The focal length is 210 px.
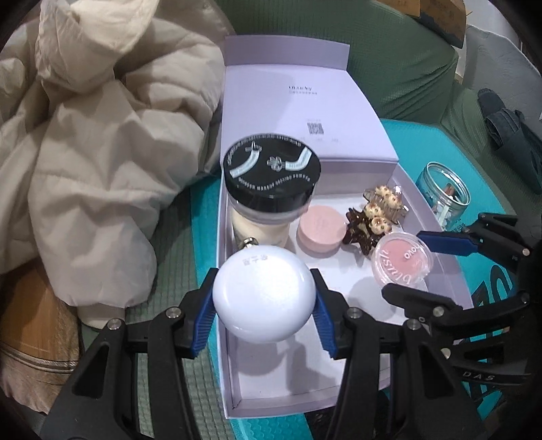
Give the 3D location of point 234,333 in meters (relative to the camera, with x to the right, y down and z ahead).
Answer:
(-0.013, 0.053, 0.084)

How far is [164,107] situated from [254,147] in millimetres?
114

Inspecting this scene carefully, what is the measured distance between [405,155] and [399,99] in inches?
9.92

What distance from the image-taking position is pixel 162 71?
0.543 ft

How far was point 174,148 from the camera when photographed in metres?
0.171

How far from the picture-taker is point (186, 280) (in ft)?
0.651

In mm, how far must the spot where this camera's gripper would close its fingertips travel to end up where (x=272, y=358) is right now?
85

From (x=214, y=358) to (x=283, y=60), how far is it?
1.401 feet

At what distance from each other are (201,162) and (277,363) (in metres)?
0.223

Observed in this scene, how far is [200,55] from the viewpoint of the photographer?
18.4cm

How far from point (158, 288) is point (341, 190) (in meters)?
0.243

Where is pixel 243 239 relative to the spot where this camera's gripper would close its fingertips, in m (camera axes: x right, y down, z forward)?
(-0.018, -0.017, 0.047)

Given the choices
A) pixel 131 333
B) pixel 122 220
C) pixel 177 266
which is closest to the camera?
pixel 131 333

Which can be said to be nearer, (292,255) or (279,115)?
(292,255)

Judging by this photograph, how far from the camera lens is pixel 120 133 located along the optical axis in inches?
5.12

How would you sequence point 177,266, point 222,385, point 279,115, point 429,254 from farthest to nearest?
point 279,115
point 177,266
point 429,254
point 222,385

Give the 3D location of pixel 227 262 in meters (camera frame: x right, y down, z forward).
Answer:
(-0.018, 0.021, 0.097)

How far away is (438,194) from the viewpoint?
0.169 metres

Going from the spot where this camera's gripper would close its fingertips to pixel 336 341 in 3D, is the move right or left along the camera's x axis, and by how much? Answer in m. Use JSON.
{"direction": "right", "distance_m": 0.027}

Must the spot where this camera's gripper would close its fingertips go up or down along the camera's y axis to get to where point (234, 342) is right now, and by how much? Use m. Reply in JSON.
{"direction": "down", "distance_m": 0.071}

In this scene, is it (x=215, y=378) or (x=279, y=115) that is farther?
(x=279, y=115)

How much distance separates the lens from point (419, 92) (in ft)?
1.325

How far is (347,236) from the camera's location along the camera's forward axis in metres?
0.203

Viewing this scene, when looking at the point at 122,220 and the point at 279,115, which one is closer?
the point at 122,220

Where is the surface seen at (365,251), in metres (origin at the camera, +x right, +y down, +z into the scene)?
(0.101, 0.034, 0.191)

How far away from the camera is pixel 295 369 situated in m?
0.139

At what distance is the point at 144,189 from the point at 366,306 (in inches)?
9.16
